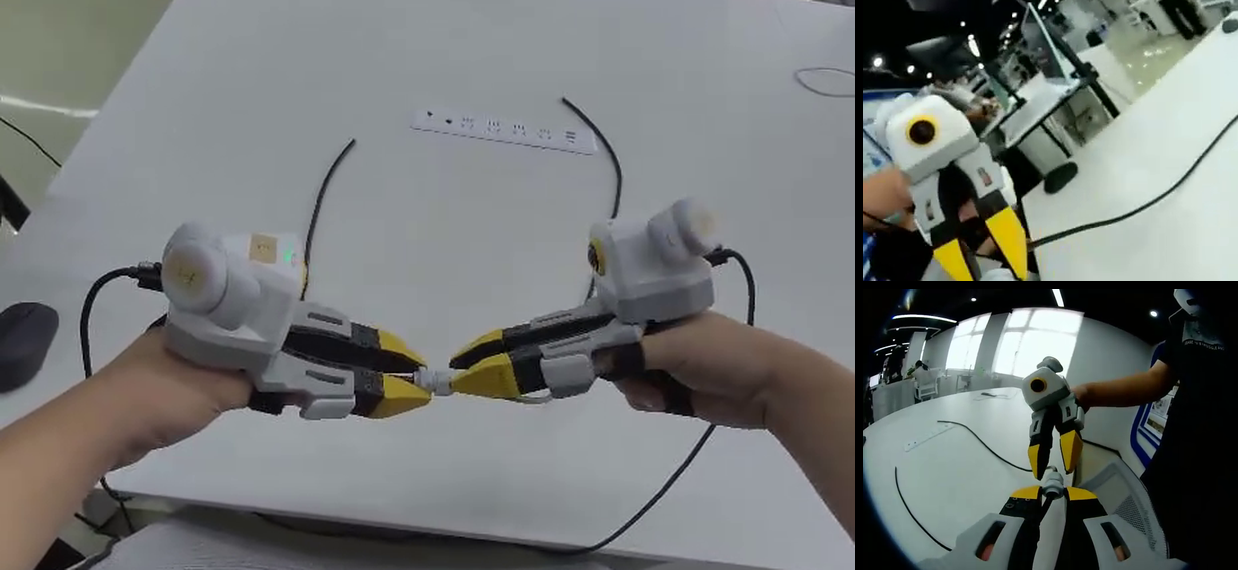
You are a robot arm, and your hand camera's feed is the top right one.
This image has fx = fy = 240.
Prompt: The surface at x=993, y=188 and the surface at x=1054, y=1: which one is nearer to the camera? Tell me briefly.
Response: The surface at x=993, y=188, by the look of it.

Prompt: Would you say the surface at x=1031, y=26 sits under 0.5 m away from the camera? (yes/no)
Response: no

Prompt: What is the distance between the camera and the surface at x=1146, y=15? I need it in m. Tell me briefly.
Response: 3.54 m, roughly.

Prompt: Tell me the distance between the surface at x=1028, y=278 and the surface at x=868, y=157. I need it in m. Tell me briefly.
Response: Roughly 2.03 m.

